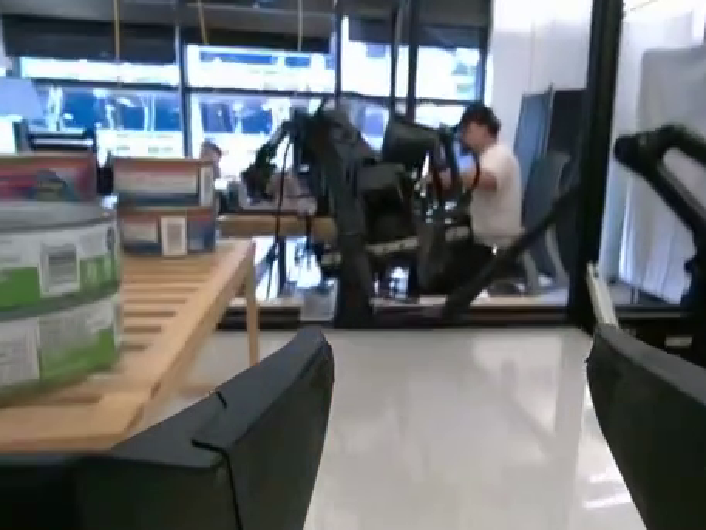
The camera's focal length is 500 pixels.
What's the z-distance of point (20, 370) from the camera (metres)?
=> 0.20 metres or so.
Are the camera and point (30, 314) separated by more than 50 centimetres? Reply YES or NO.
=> NO.
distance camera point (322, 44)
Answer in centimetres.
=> 349 centimetres, roughly.
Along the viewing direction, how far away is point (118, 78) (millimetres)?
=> It's about 3459 millimetres away.
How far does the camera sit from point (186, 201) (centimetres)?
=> About 47 centimetres.
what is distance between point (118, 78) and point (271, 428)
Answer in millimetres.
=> Approximately 3911 millimetres.
